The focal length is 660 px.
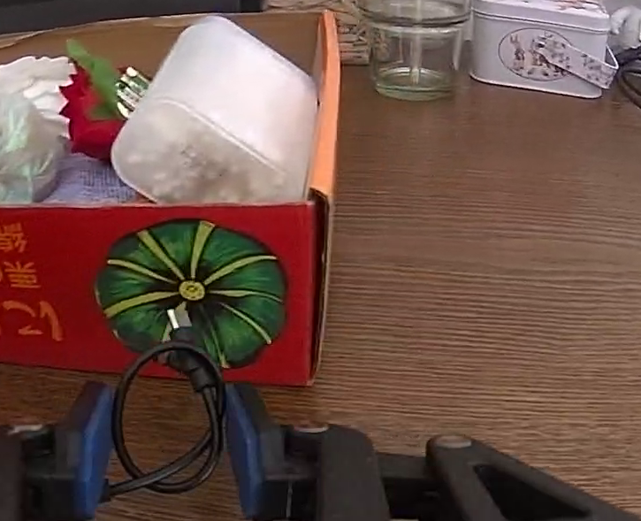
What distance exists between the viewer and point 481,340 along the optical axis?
24.1 cm

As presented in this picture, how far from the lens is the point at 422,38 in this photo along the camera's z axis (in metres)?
0.435

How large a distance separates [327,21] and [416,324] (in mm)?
177

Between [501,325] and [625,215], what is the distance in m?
0.123

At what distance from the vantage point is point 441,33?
1.429 ft

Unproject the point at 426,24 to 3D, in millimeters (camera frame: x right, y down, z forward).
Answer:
(79, -161, 435)

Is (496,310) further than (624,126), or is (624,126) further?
(624,126)

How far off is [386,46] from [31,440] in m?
0.404

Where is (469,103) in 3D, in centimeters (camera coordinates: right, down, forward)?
(10.5, -10.5, 43.6)

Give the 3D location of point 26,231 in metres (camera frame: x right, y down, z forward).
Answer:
(-0.087, -0.009, 0.182)

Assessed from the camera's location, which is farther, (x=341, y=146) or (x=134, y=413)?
(x=341, y=146)

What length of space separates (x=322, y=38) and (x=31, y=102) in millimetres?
154

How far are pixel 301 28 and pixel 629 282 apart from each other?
0.744 feet

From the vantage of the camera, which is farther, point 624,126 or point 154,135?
point 624,126

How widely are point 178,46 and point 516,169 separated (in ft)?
0.666

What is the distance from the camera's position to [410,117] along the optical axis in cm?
41.8

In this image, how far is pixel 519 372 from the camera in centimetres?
22.6

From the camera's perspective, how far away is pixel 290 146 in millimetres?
224

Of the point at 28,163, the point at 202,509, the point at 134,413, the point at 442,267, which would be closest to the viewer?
the point at 202,509

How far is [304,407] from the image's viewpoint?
212 mm

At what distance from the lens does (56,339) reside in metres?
0.210

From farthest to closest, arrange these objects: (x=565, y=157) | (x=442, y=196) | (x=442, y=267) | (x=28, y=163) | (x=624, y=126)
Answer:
(x=624, y=126)
(x=565, y=157)
(x=442, y=196)
(x=442, y=267)
(x=28, y=163)

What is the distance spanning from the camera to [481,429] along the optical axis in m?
0.204
